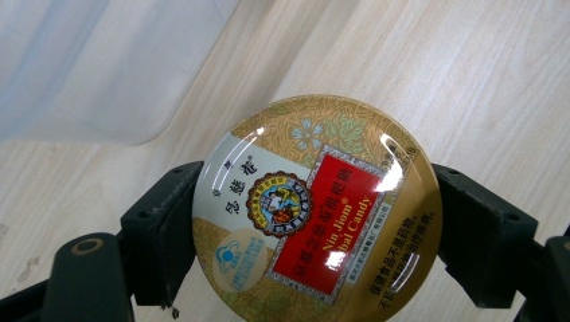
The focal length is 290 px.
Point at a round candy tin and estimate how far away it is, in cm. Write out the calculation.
Position in the image: (317, 209)
Edge pixels: (194, 207), (440, 207)
Size in pixels = 440 - 194 = 246 px
Actual size ≈ 6.6 cm
Depth = focal length * actual size / size in pixels = 290 * 6.6 / 246 = 7.8 cm
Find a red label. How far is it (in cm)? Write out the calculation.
Position in the image: (311, 260)
Edge pixels: (302, 282), (355, 167)
Size in pixels = sqrt((355 - 302)^2 + (282 - 167)^2) = 127 px
Actual size ≈ 3.4 cm
Depth = focal length * actual size / size in pixels = 290 * 3.4 / 127 = 7.8 cm
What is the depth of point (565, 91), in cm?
16.7
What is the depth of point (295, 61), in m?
0.169
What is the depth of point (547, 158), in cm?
16.8
